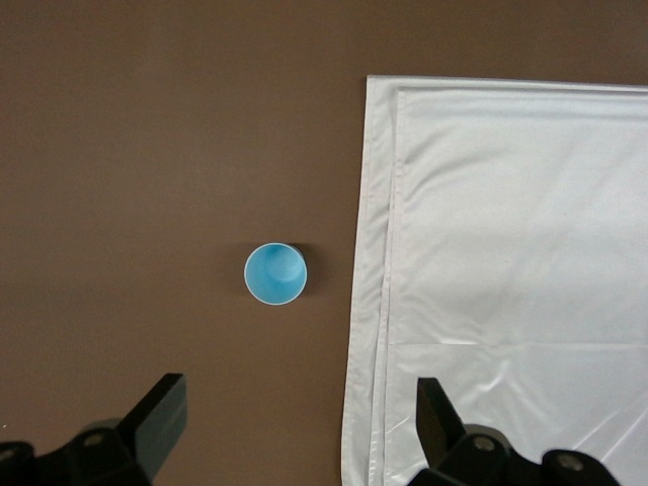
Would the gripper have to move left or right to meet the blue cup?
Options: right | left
left
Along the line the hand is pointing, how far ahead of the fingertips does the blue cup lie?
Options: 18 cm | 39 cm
39 cm
